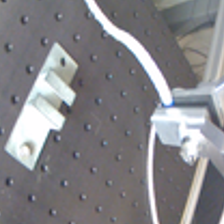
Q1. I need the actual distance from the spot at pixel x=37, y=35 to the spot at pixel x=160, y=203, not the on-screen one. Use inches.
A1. 8.9 inches

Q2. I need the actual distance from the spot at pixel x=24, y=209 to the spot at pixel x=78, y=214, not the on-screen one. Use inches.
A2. 2.3 inches

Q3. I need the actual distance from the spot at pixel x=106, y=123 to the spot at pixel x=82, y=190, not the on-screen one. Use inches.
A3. 2.3 inches

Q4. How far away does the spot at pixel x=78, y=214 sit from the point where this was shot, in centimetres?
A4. 22.7 centimetres

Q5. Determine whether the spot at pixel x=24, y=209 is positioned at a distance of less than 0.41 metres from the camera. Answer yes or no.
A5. yes

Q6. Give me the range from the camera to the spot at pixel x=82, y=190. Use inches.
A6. 9.0 inches

